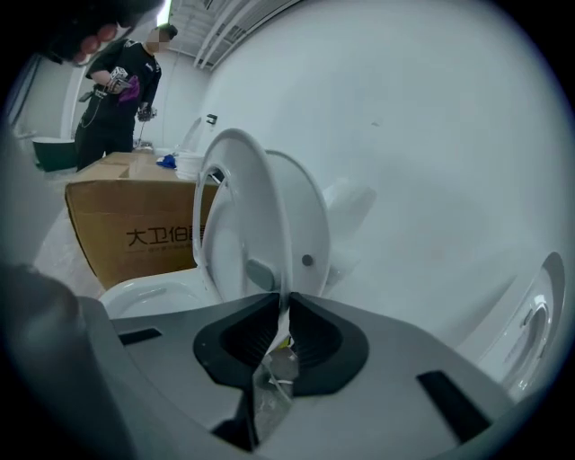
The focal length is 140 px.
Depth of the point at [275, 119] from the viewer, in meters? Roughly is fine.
Approximately 0.58 meters.
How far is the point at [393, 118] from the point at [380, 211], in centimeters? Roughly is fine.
Approximately 29 centimeters.
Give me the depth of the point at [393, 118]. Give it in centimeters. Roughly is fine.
Approximately 27 centimeters.
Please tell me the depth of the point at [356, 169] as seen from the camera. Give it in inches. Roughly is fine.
Approximately 15 inches.
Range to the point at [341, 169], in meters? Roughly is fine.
Approximately 0.40 meters.
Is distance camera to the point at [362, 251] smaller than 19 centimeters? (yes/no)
No.
